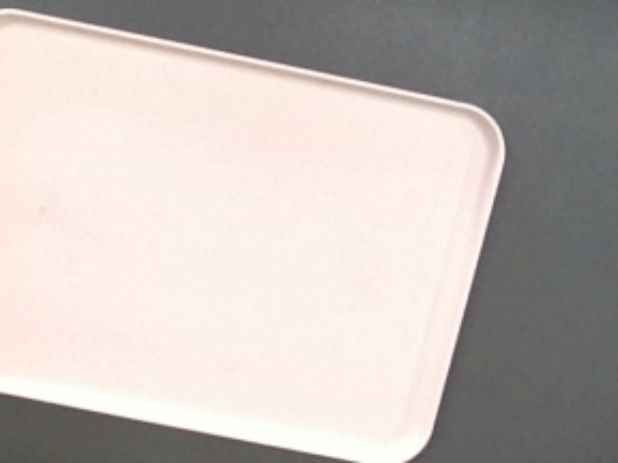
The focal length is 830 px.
**Question:** Looking at this photo, what's the depth of pixel (194, 262)? Tell me briefly.
**Answer:** It's about 57.7cm away.

**Question:** From where this photo was taken, how far away is pixel (200, 191)? Tell me briefly.
**Answer:** Looks like 57.4cm.

**Question:** How far is pixel (591, 73) to pixel (194, 262)? Tell me briefly.
**Answer:** About 30.0cm, straight-line.

